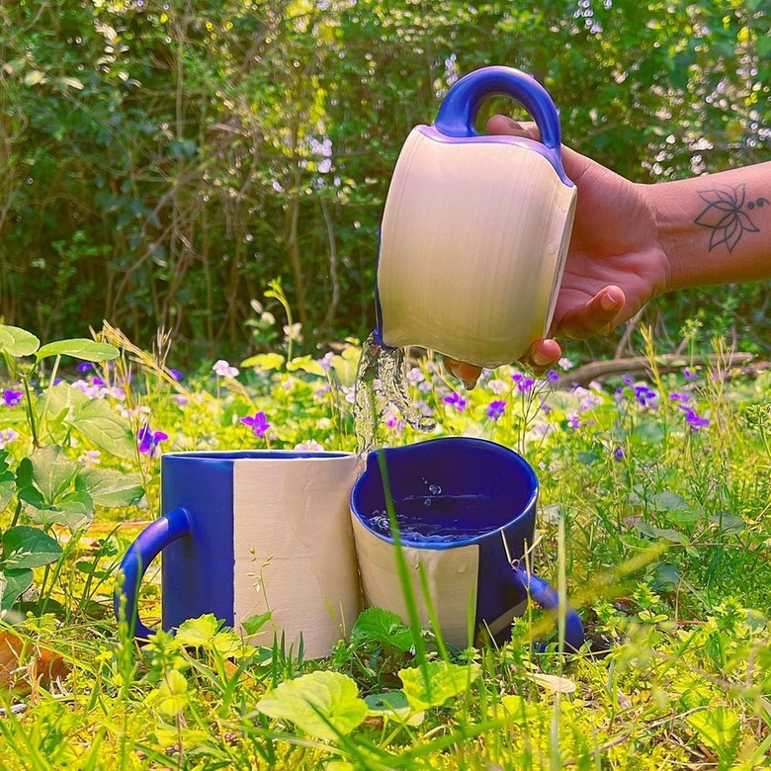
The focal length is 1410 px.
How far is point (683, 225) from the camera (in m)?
0.882
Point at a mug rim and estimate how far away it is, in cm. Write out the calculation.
Pixel: (256, 454)
Edge pixels: (161, 456), (353, 454)
Span in the image = √((353 - 161)² + (456 - 454)²) = 192 px
Actual span ≈ 9.3 cm
Distance = focal length · actual span / span in the image = 1410 · 9.3 / 192 = 68.3 cm
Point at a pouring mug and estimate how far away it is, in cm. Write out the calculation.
Pixel: (476, 229)
Edge pixels: (453, 357), (506, 69)
Span in the image = √((506 - 453)² + (357 - 69)²) = 293 px
Actual span ≈ 13.2 cm
Distance = focal length · actual span / span in the image = 1410 · 13.2 / 293 = 63.5 cm
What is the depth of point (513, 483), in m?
0.673
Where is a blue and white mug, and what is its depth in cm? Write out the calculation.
Pixel: (253, 546)
Edge pixels: (132, 544), (354, 550)
Span in the image = √((354 - 132)² + (550 - 544)²) = 222 px
Actual span ≈ 9.8 cm
Distance = focal length · actual span / span in the image = 1410 · 9.8 / 222 = 62.2 cm
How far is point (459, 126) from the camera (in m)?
0.668
